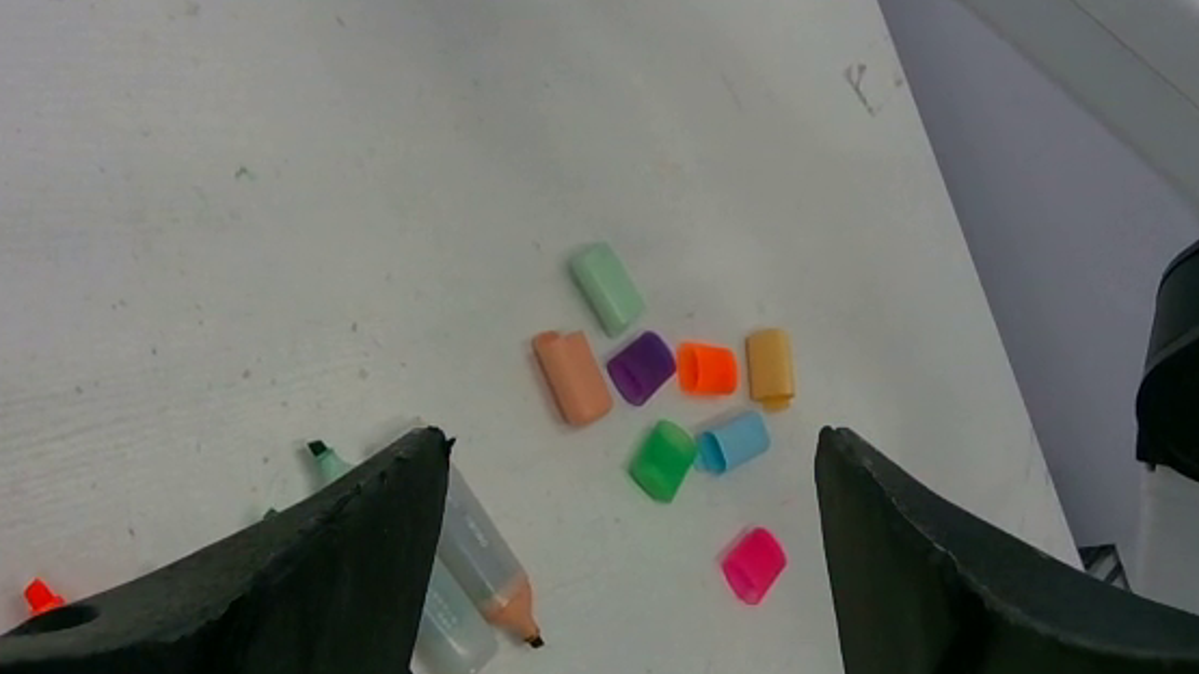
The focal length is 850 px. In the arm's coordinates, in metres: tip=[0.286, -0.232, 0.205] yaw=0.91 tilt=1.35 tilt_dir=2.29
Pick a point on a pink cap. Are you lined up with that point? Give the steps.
Pink cap: at (755, 560)
Spot straight below the gripper: (274, 561)
Error right in the image ≈ 0.227 m
Error up in the image ≈ 0.023 m
Image right, in the arm's axes = (cos(yaw), sin(yaw)) = (cos(0.91), sin(0.91)) = (0.614, 0.790)
Image up, in the arm's axes = (-sin(yaw), cos(yaw)) = (-0.790, 0.614)
Move = error right · image right + error up · image up = 0.227 · (0.614, 0.790) + 0.023 · (-0.790, 0.614) = (0.121, 0.193) m
Target = tip + move = (0.286, -0.232) + (0.121, 0.193) = (0.407, -0.039) m
Length of the move = √(0.121² + 0.193²) = 0.228 m
Lined up (within 0.02 m)? 0.228 ≥ 0.02, so no
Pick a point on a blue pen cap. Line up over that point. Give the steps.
Blue pen cap: at (735, 441)
Spot straight below the gripper: (274, 561)
Error right in the image ≈ 0.207 m
Error up in the image ≈ 0.079 m
Image right, in the arm's axes = (cos(yaw), sin(yaw)) = (cos(0.91), sin(0.91)) = (0.614, 0.790)
Image up, in the arm's axes = (-sin(yaw), cos(yaw)) = (-0.790, 0.614)
Move = error right · image right + error up · image up = 0.207 · (0.614, 0.790) + 0.079 · (-0.790, 0.614) = (0.065, 0.212) m
Target = tip + move = (0.286, -0.232) + (0.065, 0.212) = (0.351, -0.020) m
Length of the move = √(0.065² + 0.212²) = 0.222 m
Lined up to begin with (within 0.02 m)? 0.222 ≥ 0.02, so no
